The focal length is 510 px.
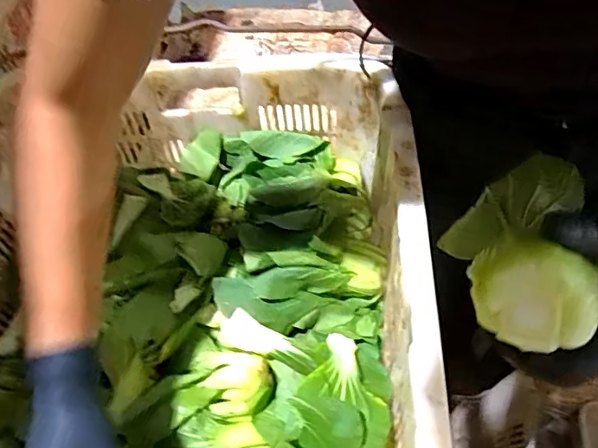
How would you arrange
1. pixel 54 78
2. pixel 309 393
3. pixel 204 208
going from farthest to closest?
pixel 204 208, pixel 309 393, pixel 54 78

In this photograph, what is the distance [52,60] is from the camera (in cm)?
34.2

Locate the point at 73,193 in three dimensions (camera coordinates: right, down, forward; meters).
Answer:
(-0.161, -0.022, 0.373)

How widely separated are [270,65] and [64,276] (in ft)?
1.093

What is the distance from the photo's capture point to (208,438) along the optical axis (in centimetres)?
47.3

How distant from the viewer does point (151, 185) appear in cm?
71.8

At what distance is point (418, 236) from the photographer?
0.426 m

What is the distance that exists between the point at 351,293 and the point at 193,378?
0.200m

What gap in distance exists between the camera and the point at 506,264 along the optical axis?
0.222m

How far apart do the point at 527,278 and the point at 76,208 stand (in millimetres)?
306

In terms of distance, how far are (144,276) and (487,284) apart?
0.446 meters

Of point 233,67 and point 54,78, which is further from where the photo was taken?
point 233,67

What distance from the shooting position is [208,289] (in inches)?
22.01

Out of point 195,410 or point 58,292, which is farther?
point 195,410

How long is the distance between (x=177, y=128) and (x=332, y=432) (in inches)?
16.62

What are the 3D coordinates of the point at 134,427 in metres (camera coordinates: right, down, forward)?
(-0.151, 0.188, 0.477)

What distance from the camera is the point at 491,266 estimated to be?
226 millimetres

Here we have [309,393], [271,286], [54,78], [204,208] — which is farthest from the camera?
[204,208]

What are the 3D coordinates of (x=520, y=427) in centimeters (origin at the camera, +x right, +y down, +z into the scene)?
(34.0, 31.3, 76.4)

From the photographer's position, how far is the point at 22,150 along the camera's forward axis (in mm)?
379

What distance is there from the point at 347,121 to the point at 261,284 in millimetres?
235

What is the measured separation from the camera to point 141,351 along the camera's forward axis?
523 millimetres

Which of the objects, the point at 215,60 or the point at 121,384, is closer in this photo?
the point at 121,384
